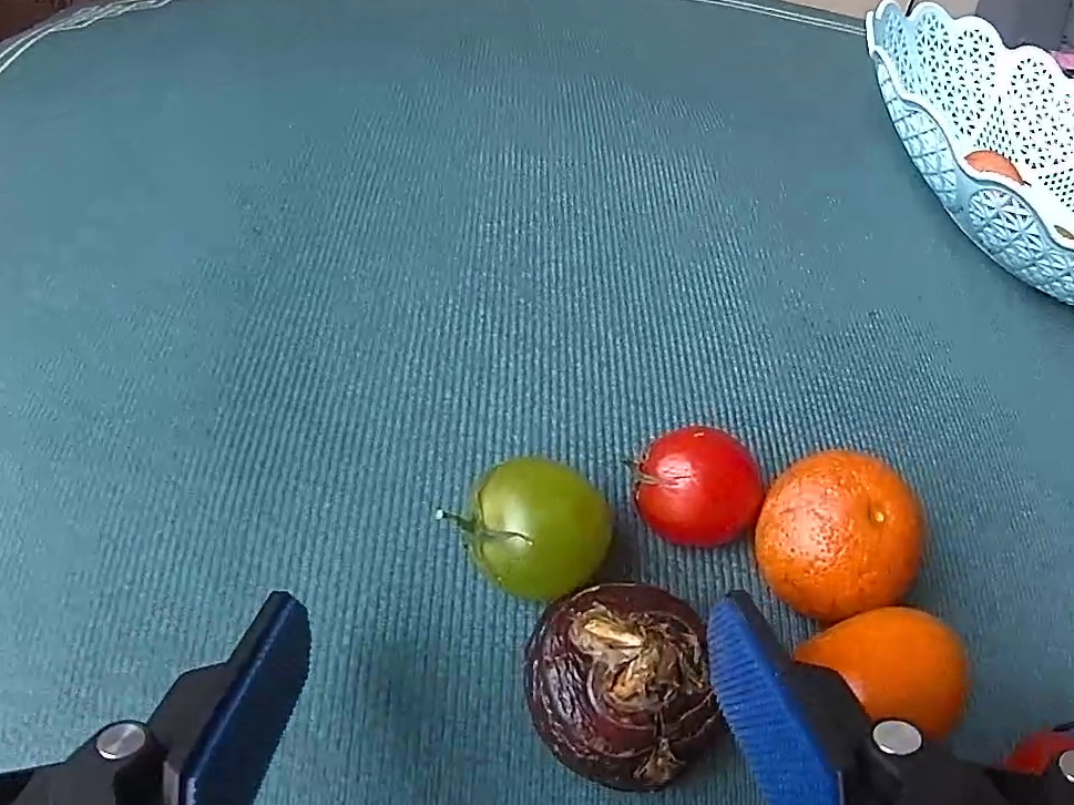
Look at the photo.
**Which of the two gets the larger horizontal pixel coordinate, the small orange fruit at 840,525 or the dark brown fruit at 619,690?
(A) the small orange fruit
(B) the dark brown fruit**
(A) the small orange fruit

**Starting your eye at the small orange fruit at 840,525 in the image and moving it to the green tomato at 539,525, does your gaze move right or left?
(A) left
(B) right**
(A) left

